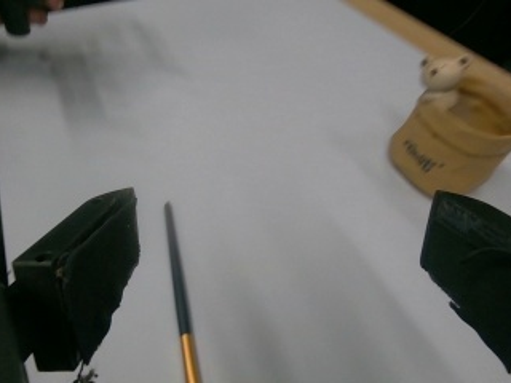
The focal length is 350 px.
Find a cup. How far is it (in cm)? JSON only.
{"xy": [459, 139], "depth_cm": 24.7}
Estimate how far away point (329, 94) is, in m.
0.386
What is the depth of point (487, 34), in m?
1.392
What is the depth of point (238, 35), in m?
0.464
